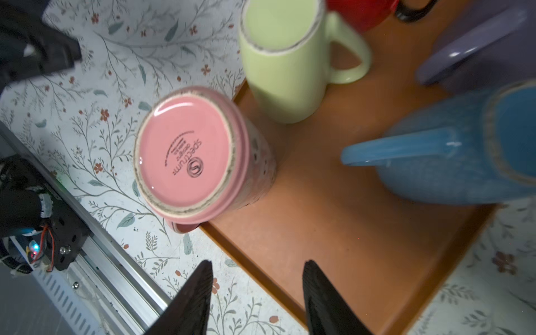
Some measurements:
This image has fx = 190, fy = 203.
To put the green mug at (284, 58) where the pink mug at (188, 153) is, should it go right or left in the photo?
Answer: left
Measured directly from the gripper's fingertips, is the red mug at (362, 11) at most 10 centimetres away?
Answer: No
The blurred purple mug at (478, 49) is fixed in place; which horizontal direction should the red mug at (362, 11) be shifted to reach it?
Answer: right
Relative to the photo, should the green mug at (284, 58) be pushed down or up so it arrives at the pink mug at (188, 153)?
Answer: down
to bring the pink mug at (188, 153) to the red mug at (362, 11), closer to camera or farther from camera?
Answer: farther
